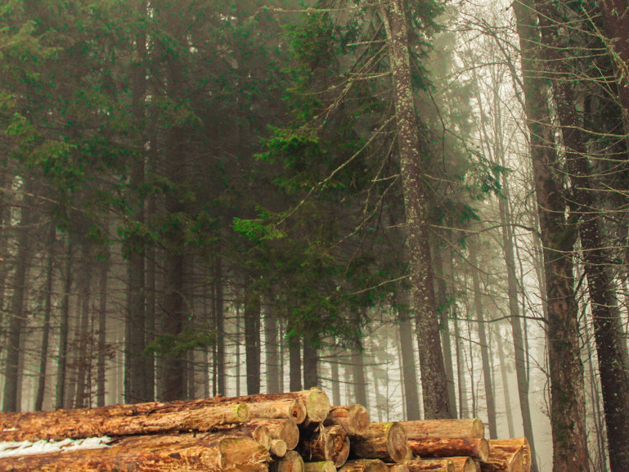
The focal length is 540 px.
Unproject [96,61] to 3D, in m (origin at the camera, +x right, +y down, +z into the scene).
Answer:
(-5.89, -4.70, 14.97)

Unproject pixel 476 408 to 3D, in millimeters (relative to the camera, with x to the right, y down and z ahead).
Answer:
(7421, 7906, 24217)

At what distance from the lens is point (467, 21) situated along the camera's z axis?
457 inches

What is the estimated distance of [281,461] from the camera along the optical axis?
194 inches

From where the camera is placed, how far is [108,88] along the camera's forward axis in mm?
15164

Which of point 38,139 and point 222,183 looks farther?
point 222,183

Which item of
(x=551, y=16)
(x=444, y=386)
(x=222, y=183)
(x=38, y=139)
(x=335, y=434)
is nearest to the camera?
(x=335, y=434)

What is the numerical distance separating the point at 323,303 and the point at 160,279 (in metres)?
9.83

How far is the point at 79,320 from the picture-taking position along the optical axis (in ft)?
79.8

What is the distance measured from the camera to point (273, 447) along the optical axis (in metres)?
4.80

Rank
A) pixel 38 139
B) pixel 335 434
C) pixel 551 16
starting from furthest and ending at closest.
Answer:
pixel 38 139 > pixel 551 16 > pixel 335 434

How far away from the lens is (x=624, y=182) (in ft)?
33.6

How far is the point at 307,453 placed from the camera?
5.30 metres

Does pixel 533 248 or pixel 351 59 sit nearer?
pixel 533 248

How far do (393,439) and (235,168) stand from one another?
1114 cm

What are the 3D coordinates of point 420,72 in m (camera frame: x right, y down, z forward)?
(2.41, -3.69, 12.20)

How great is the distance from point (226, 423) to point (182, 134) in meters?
12.3

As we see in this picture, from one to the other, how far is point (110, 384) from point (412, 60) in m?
24.9

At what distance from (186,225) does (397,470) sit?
9782mm

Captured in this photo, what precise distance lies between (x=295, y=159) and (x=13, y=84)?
713cm

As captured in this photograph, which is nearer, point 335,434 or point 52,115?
point 335,434

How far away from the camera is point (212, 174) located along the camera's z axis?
15.6m

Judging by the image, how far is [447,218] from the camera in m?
12.7
